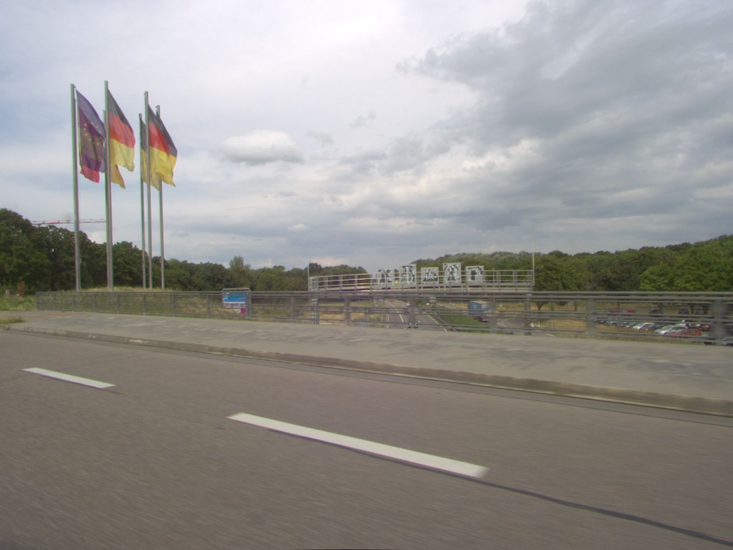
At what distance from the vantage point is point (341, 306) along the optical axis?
556 inches

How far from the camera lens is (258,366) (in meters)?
8.75

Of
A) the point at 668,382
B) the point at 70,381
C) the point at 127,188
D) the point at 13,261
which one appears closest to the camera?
the point at 668,382

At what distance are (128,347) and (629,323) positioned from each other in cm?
1221

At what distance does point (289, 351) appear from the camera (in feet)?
31.4

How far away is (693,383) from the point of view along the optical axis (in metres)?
6.49

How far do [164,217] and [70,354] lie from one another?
131ft

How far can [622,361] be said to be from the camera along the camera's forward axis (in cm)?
807

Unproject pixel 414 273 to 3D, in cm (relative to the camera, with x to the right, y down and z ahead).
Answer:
(381, -10, 3595)

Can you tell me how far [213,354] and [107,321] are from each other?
9.42 meters

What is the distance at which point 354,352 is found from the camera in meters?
9.39

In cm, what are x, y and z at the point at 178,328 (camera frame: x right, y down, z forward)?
(-614, 169, 1435)

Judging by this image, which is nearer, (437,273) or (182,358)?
(182,358)

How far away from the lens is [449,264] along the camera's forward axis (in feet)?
120

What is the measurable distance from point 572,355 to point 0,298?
136ft

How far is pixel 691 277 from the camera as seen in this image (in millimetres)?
80419

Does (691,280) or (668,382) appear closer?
(668,382)

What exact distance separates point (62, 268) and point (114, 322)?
62188 mm

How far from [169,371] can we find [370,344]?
4.36 m

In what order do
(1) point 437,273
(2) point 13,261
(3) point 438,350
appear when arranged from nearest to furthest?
(3) point 438,350, (1) point 437,273, (2) point 13,261

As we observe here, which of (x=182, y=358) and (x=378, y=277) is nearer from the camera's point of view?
(x=182, y=358)

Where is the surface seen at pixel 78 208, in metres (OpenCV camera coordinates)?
(-27.08, -5.95, 41.09)

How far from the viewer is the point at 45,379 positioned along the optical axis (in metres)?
7.33
